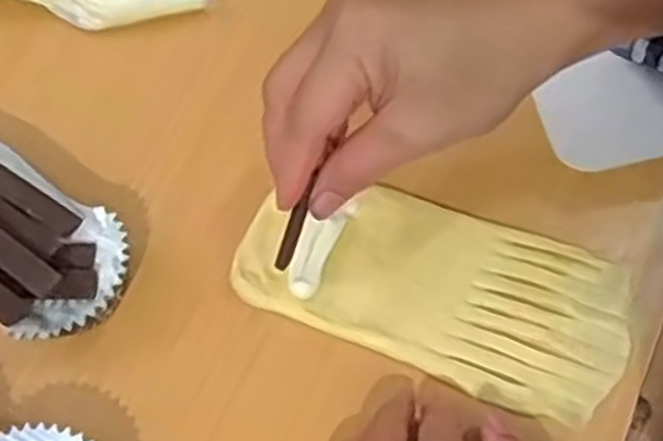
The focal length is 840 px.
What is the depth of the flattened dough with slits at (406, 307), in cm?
36.8
